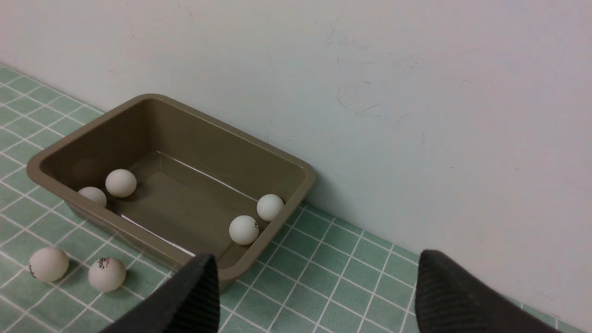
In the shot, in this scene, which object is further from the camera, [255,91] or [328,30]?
[255,91]

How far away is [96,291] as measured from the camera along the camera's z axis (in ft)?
1.61

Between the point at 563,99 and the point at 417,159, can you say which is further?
the point at 417,159

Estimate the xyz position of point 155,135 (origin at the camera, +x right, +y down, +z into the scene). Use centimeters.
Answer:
(-23.8, -6.1, 67.1)

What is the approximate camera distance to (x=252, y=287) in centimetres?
53.1

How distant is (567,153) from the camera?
448mm

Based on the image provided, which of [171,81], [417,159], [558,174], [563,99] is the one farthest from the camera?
[171,81]

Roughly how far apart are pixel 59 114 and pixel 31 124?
1.80 inches

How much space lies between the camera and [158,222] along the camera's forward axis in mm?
579

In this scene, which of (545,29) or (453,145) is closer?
(545,29)

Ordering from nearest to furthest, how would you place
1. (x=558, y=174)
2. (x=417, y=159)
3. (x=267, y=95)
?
(x=558, y=174) < (x=417, y=159) < (x=267, y=95)

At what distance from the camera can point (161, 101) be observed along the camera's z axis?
24.87 inches

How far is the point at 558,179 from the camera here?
1.536 ft

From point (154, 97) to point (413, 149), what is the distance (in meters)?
0.39

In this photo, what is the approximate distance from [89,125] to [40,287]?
0.22 m

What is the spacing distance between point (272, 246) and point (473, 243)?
0.28m

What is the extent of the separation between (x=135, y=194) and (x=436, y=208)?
424 mm

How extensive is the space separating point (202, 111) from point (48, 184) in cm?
23.8

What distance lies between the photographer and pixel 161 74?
63.4cm

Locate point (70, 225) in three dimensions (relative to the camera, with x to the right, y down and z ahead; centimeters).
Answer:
(-30.5, 6.8, 54.9)

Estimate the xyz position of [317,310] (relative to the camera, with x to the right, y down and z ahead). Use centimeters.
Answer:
(1.6, 17.0, 52.4)

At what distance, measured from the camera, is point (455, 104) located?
18.47 inches

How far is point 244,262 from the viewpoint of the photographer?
456 mm
